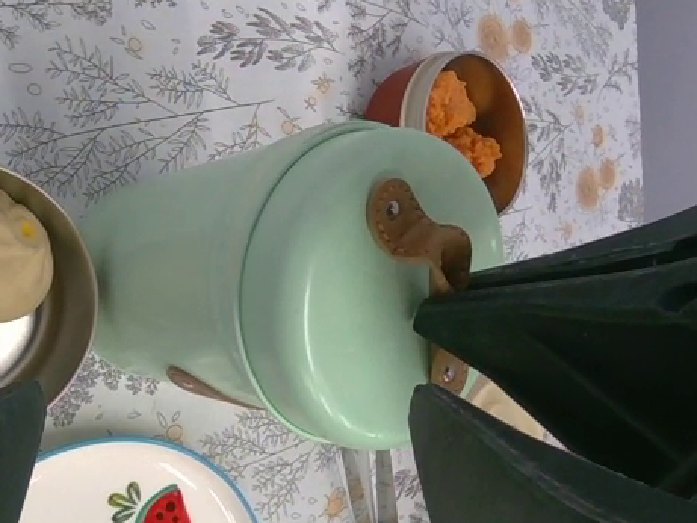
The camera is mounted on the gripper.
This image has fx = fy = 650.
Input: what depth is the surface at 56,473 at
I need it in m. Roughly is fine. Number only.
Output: 0.29
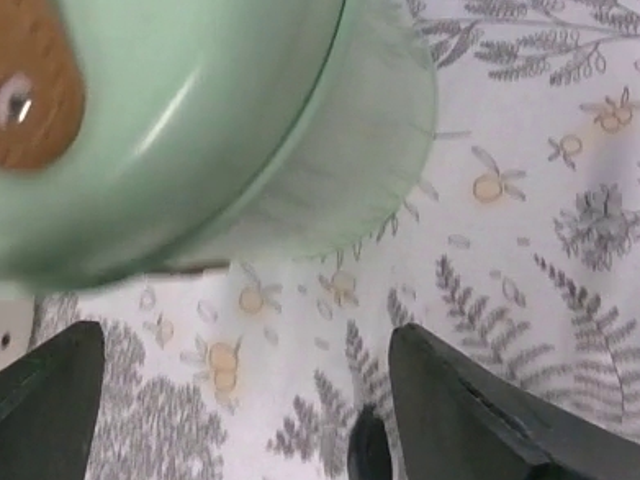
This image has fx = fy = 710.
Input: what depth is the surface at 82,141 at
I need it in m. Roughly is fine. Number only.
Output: 0.09
